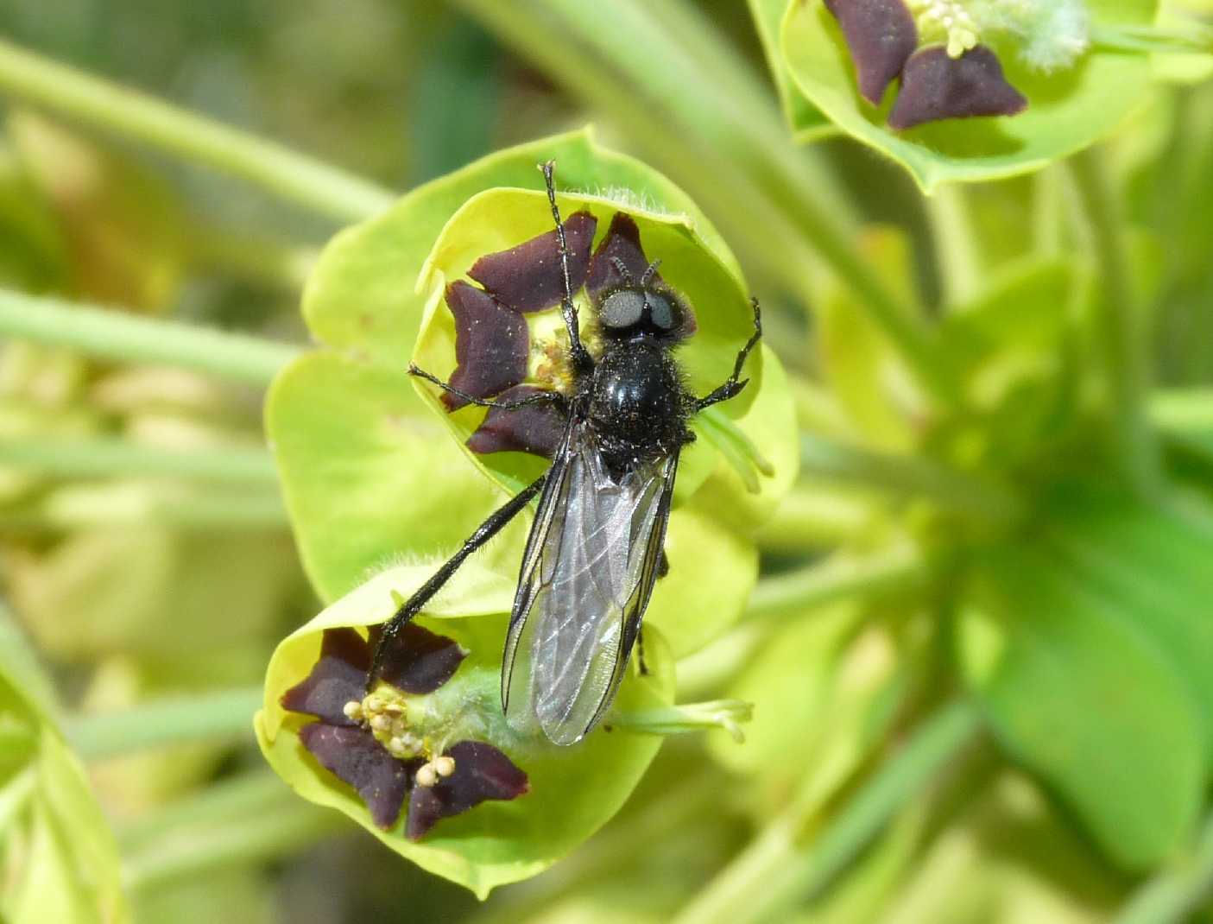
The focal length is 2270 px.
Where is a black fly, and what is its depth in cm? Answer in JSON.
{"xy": [586, 468], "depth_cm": 5.7}
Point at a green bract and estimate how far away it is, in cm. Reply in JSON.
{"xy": [473, 690], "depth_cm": 5.2}
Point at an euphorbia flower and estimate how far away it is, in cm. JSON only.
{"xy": [509, 335], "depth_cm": 5.3}
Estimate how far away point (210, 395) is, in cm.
8.1
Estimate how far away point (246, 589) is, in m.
0.082
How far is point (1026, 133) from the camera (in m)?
0.053
